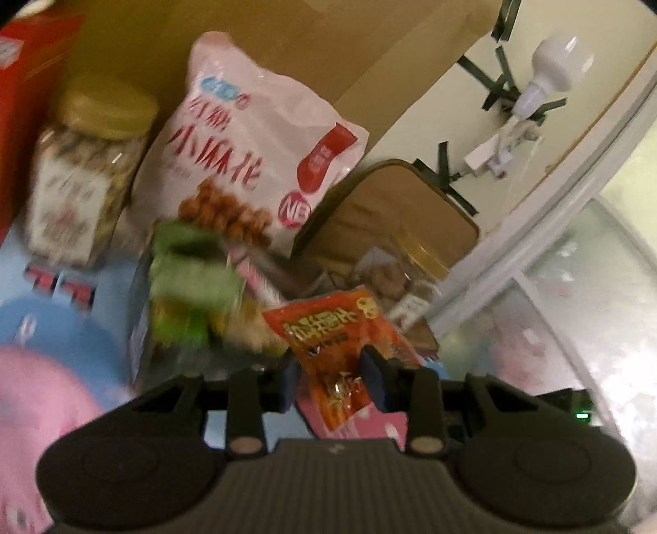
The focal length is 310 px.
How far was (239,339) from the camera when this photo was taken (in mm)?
189

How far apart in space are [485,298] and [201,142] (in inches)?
24.66

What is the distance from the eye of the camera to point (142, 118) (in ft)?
0.556

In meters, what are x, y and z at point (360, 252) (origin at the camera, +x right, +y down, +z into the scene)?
(0.038, -0.049, 0.483)

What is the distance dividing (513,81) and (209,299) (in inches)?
20.30

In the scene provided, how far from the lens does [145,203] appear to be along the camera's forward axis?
0.800 ft

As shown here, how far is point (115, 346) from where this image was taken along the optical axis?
0.631 ft

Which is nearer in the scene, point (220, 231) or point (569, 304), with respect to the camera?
point (220, 231)

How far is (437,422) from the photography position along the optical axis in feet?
0.217

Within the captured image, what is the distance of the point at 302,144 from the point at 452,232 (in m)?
0.362

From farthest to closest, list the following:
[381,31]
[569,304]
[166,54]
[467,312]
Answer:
1. [467,312]
2. [569,304]
3. [381,31]
4. [166,54]

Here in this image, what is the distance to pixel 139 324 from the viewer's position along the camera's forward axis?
16.8 centimetres

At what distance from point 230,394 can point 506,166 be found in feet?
1.519

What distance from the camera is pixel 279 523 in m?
0.038

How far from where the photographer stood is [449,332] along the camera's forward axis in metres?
0.680

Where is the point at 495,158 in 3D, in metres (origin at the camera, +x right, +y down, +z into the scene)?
(0.236, -0.185, 0.384)

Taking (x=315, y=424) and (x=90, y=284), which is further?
(x=315, y=424)

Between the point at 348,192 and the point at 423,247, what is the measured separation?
0.135 metres

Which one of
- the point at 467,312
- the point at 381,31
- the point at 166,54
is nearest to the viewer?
the point at 166,54

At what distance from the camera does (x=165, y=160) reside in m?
0.229

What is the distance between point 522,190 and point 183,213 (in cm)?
65.7

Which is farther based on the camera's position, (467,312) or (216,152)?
(467,312)

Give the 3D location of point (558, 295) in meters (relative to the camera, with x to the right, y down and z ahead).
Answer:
(0.469, 0.027, 0.520)
